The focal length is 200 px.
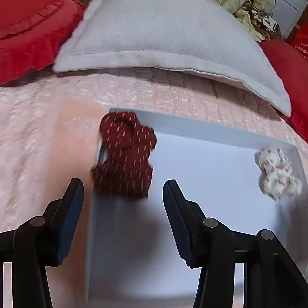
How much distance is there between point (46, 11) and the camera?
0.209 metres

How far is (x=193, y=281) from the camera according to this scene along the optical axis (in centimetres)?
18.5

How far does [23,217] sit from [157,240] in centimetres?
13.8

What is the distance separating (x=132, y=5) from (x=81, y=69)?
134 millimetres

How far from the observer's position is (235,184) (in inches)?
10.19

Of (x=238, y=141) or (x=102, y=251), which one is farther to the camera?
(x=238, y=141)

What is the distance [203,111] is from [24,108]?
26.0 cm

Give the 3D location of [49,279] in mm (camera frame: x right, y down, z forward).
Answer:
(-91, 122, 142)

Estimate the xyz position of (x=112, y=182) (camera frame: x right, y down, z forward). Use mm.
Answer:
(-36, 25, 169)

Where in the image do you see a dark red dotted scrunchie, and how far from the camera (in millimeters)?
[125, 157], 183 millimeters

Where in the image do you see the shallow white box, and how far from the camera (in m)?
(222, 179), 0.256 m

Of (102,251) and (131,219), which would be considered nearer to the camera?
(102,251)

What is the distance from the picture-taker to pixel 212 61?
26.5 cm

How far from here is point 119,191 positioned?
6.91 inches

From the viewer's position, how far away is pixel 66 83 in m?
0.246

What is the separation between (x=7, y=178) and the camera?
171 millimetres

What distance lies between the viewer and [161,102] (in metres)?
0.284

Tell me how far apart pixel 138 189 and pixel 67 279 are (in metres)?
0.113

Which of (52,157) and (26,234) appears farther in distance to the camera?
(52,157)
